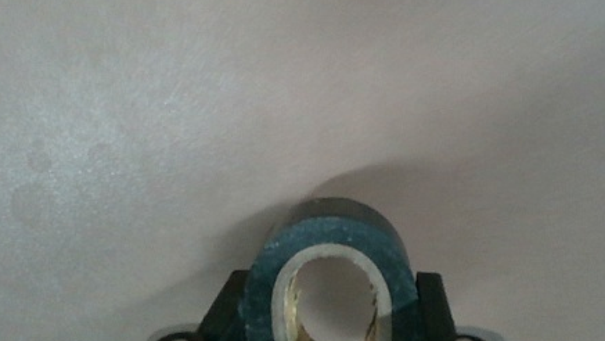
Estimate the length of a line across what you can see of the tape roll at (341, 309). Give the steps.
Actual span ~ 4.4 cm
Edge pixels: (245, 320), (416, 302)
Span in the image = sqrt((416 - 245)**2 + (320 - 302)**2) = 172 px
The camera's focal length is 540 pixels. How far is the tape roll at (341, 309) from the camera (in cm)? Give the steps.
Distance = focal length * actual span / span in the image = 540 * 4.4 / 172 = 13.8 cm
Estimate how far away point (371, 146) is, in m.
0.174
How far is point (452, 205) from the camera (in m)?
0.178
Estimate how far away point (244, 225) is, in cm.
17.5
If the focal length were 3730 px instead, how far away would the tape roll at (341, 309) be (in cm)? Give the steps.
Distance = focal length * actual span / span in the image = 3730 * 4.4 / 172 = 95.4 cm
